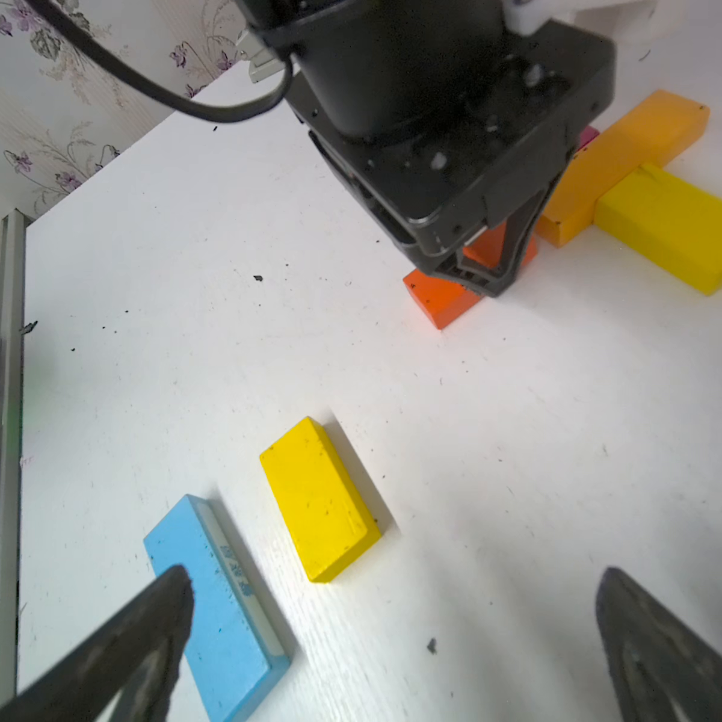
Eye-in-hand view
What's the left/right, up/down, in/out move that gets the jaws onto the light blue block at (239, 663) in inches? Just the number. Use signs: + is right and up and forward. [-2.2, -3.0, +1.0]
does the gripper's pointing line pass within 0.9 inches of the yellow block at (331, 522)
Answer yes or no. no
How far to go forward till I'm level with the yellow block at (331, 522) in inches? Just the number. 2.2
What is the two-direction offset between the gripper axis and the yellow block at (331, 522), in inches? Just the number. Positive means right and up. [-0.9, -1.6]
